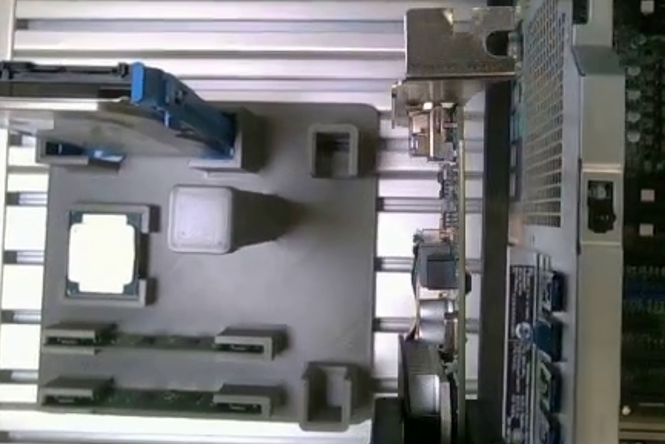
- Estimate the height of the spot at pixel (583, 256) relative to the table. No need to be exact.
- 16 cm
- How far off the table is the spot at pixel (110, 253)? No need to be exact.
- 2 cm
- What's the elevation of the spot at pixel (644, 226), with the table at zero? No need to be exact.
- 2 cm
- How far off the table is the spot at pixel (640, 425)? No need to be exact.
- 2 cm
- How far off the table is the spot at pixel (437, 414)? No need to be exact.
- 27 cm
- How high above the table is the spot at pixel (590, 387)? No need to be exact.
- 16 cm
